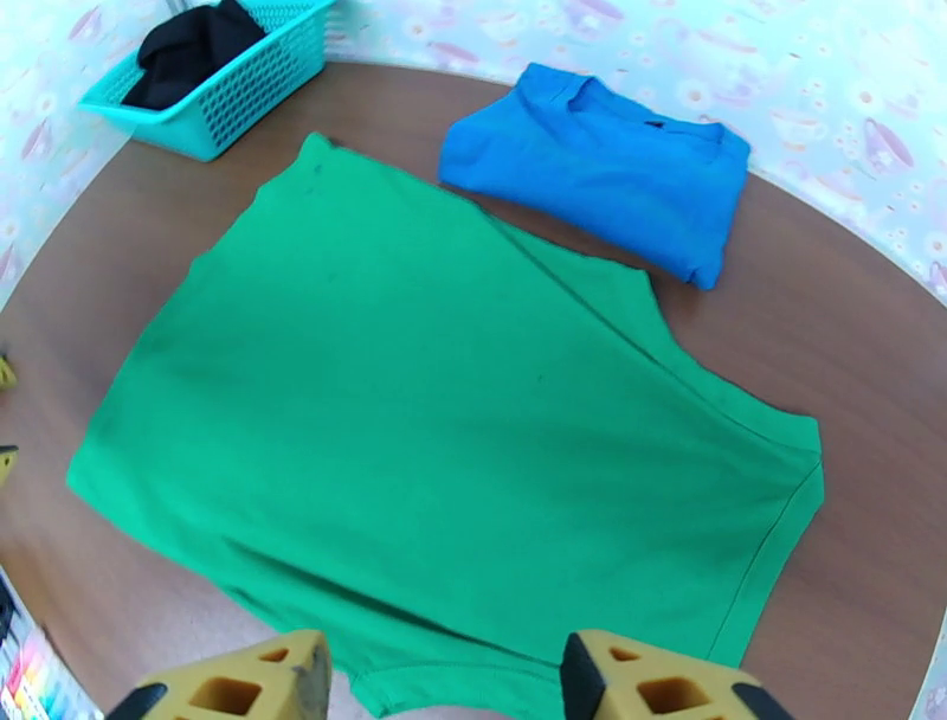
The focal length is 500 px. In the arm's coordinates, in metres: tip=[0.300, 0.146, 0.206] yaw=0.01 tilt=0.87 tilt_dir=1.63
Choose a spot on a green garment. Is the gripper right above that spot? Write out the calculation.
Green garment: pixel (451, 428)
Going straight down, the gripper lands at: (485, 610)
Error right in the picture ~ -0.018 m
Error up in the picture ~ 0.110 m
Picture right, in the arm's axes = (cos(yaw), sin(yaw)) = (cos(0.01), sin(0.01)) = (1.000, 0.010)
Picture up, in the arm's axes = (-sin(yaw), cos(yaw)) = (-0.010, 1.000)
Move = error right * picture right + error up * picture up = -0.018 * (1.000, 0.010) + 0.110 * (-0.010, 1.000) = (-0.019, 0.110) m
Goal = tip + move = (0.300, 0.146) + (-0.019, 0.110) = (0.281, 0.256) m
Length of the move = sqrt((-0.019)**2 + 0.110**2) = 0.112 m
Lined up (within 0.02 m)? 0.112 >= 0.02, so no
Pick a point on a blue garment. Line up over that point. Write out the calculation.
Blue garment: pixel (604, 166)
Going straight down, the gripper lands at: (485, 610)
Error right in the picture ~ 0.102 m
Error up in the picture ~ 0.302 m
Picture right, in the arm's axes = (cos(yaw), sin(yaw)) = (cos(0.01), sin(0.01)) = (1.000, 0.010)
Picture up, in the arm's axes = (-sin(yaw), cos(yaw)) = (-0.010, 1.000)
Move = error right * picture right + error up * picture up = 0.102 * (1.000, 0.010) + 0.302 * (-0.010, 1.000) = (0.099, 0.303) m
Goal = tip + move = (0.300, 0.146) + (0.099, 0.303) = (0.399, 0.449) m
Length of the move = sqrt(0.099**2 + 0.303**2) = 0.319 m
Already lined up (within 0.02 m)? 0.319 >= 0.02, so no
